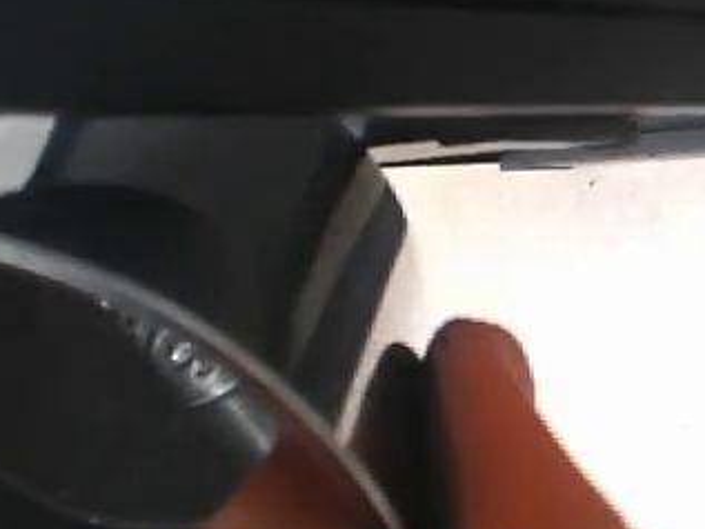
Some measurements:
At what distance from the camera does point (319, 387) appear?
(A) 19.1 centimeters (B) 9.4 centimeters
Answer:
(B) 9.4 centimeters
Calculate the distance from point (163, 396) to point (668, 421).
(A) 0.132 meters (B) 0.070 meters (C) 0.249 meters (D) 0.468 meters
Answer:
(C) 0.249 meters
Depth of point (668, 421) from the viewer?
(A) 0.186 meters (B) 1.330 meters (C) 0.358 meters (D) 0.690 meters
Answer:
(C) 0.358 meters
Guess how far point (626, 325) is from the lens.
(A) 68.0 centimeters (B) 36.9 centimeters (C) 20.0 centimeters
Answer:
(B) 36.9 centimeters
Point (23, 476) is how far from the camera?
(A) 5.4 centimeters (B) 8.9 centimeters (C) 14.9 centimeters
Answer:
(C) 14.9 centimeters
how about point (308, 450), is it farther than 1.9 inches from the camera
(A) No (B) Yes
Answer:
(B) Yes
